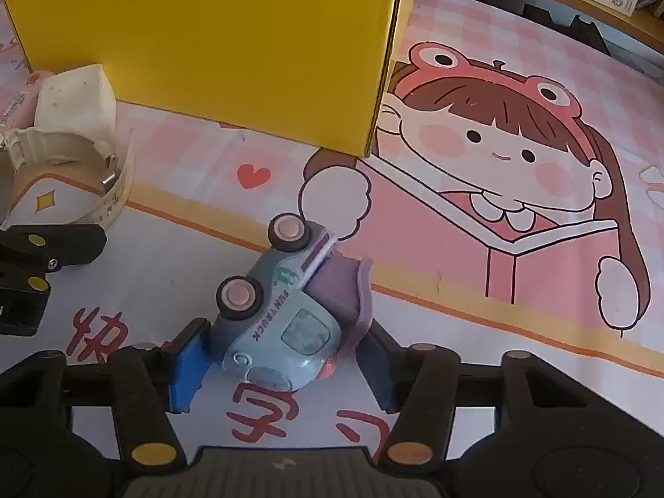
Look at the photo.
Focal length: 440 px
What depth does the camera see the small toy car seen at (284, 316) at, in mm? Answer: 120 millimetres
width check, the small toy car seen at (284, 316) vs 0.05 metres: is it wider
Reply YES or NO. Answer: NO
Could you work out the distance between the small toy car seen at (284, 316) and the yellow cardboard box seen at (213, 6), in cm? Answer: 13.5 centimetres
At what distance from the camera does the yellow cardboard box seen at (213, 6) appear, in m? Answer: 0.172 metres
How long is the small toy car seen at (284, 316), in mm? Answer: 49 millimetres
